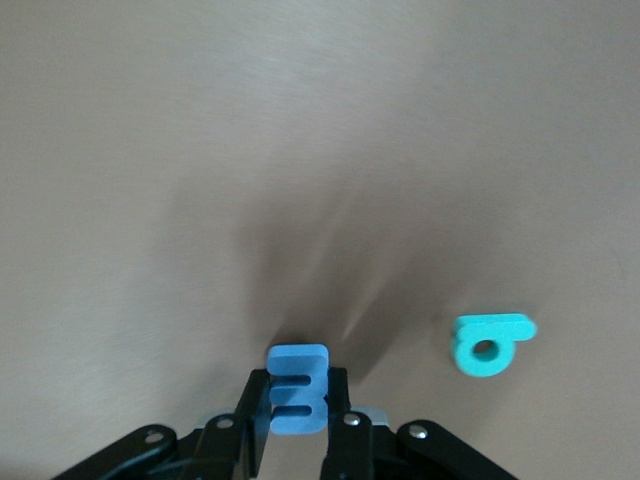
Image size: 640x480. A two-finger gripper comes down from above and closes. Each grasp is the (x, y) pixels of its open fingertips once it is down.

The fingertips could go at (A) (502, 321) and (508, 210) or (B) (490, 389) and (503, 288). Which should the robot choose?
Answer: B

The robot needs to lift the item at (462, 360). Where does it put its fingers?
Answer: [[485, 389], [493, 289]]

